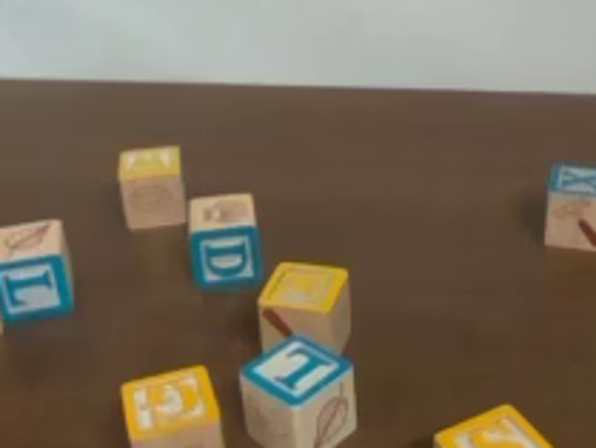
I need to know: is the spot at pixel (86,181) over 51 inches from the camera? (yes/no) no
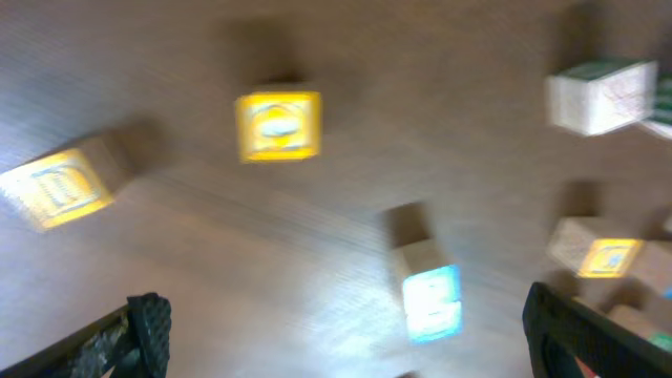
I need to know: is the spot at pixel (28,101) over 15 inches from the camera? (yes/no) no
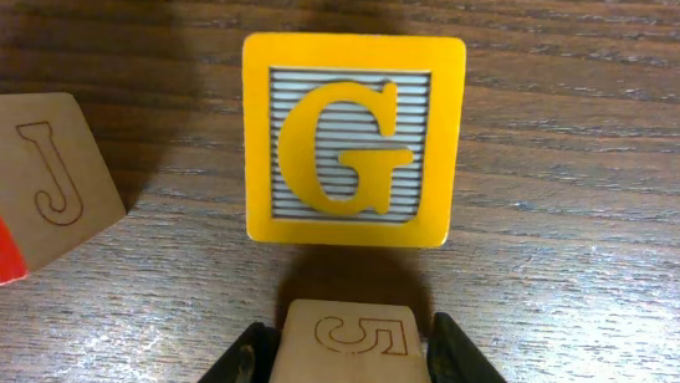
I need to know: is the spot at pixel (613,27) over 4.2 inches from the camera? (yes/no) no
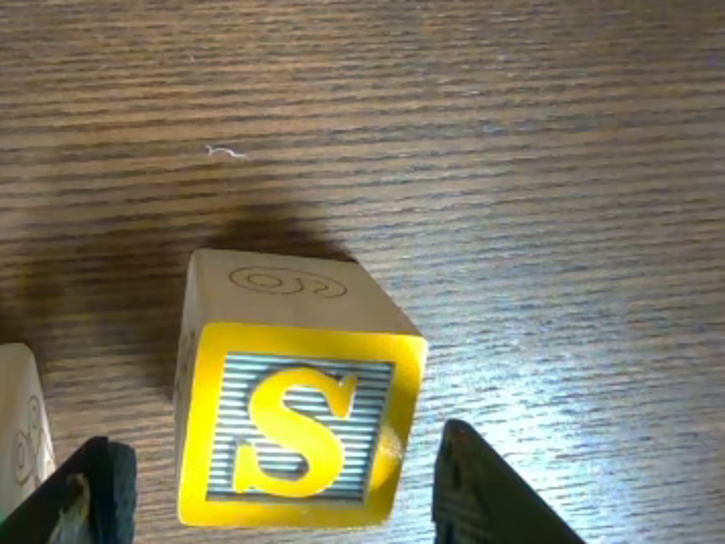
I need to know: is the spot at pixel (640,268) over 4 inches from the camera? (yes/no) yes
